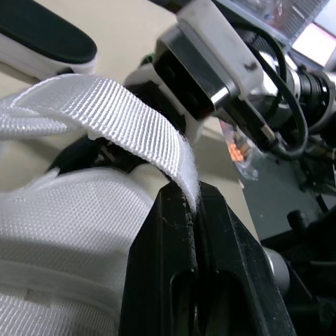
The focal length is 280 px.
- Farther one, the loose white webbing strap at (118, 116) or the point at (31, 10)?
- the point at (31, 10)
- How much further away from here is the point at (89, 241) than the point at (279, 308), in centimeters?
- 4.3 centimetres
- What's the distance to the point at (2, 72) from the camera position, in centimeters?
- 21.2 centimetres
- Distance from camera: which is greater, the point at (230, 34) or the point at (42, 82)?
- the point at (230, 34)
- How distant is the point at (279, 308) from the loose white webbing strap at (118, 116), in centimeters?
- 5.9 centimetres
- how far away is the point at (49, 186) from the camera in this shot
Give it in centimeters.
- 11.1 centimetres
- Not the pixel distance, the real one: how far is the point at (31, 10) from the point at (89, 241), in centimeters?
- 24.3 centimetres
